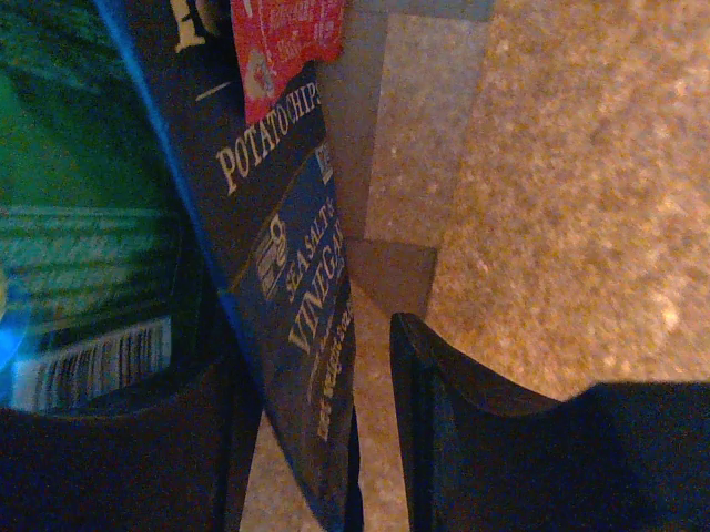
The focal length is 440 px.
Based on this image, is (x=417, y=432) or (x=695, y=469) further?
(x=417, y=432)

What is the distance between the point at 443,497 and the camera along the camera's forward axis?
0.260 feet

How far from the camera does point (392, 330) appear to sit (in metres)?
0.15

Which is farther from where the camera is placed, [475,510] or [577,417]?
[475,510]

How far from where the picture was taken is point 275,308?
0.11 meters

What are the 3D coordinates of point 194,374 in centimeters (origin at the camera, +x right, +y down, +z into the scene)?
(-3.3, 2.1, 8.8)

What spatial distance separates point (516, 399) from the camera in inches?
2.80

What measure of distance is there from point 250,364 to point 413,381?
0.129 ft

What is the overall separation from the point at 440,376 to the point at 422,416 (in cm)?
1.5

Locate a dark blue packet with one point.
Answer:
[283, 266]

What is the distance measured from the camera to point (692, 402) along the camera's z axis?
34 millimetres

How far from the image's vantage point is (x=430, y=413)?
8.8 centimetres

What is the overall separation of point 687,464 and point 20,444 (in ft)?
0.17

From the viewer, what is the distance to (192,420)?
0.07 metres

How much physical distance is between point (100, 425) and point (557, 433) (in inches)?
1.81

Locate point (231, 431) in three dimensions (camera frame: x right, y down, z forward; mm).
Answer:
(-27, 35, 94)

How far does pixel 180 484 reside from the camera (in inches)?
2.59

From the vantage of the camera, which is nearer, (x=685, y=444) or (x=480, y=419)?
(x=685, y=444)
